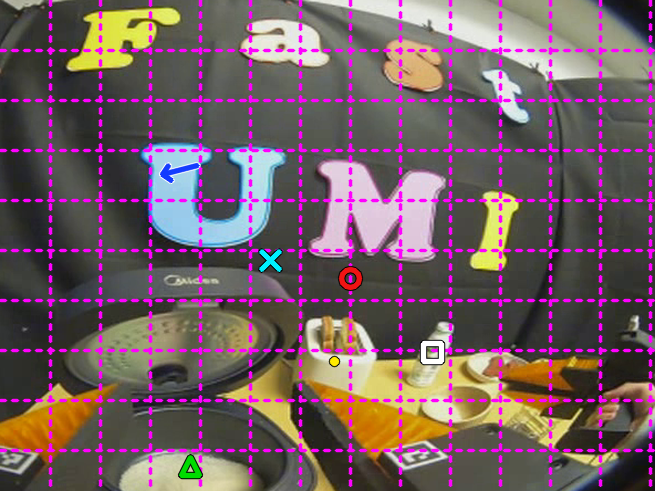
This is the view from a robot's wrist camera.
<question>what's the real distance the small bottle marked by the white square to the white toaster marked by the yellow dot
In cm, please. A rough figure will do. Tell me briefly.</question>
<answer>I get 27 cm.</answer>
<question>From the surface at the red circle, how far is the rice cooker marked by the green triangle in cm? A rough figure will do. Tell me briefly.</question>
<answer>~66 cm</answer>
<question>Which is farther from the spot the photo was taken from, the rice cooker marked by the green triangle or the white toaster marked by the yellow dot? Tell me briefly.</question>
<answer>It's the white toaster.</answer>
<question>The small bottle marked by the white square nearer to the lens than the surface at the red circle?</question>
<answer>yep</answer>
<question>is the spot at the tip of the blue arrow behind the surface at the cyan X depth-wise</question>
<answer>nope</answer>
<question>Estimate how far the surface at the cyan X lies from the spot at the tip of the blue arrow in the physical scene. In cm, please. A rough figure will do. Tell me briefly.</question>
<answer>Roughly 36 cm.</answer>
